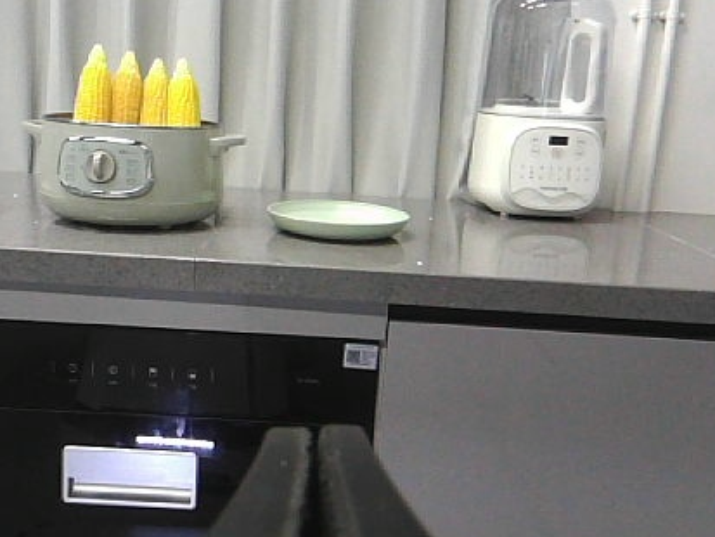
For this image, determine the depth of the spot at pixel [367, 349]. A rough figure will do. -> The camera is 102 cm from the spot at pixel [367, 349].
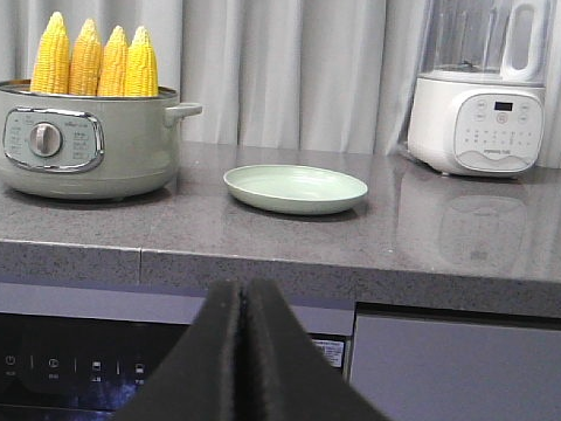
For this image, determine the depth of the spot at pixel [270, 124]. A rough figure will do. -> The camera is 120 cm from the spot at pixel [270, 124].
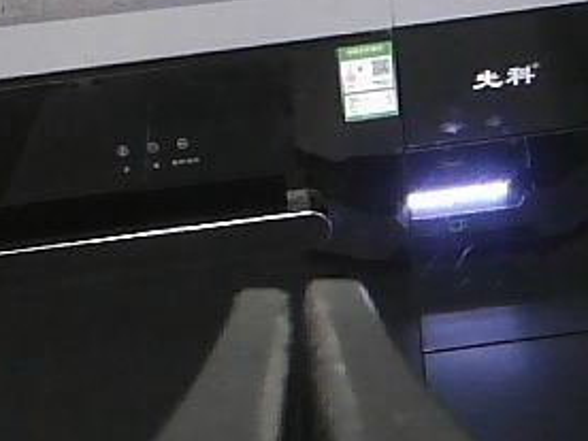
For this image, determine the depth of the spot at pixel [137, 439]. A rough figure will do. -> The camera is 100 cm from the spot at pixel [137, 439].
